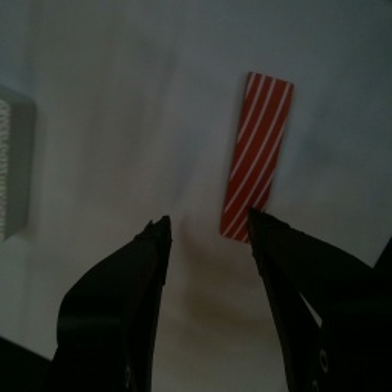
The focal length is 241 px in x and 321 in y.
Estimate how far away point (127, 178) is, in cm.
15.9
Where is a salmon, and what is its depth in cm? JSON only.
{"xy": [254, 153], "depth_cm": 14.4}
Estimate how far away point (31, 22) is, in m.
0.143
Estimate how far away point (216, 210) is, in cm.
15.6
